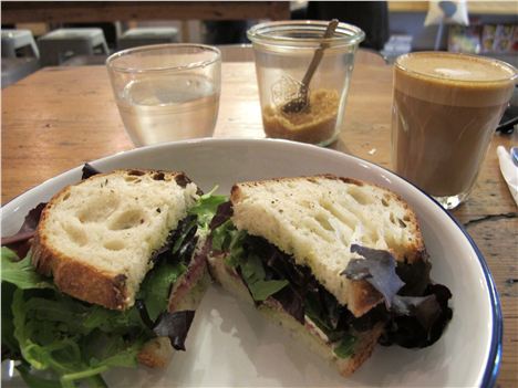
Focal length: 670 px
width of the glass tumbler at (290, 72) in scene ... 8.3 centimetres.
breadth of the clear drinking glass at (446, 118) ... 8.3 centimetres.
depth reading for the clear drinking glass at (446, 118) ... 37.8 centimetres.
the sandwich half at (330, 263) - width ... 8.0 centimetres.
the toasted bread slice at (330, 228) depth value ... 33.0 centimetres.
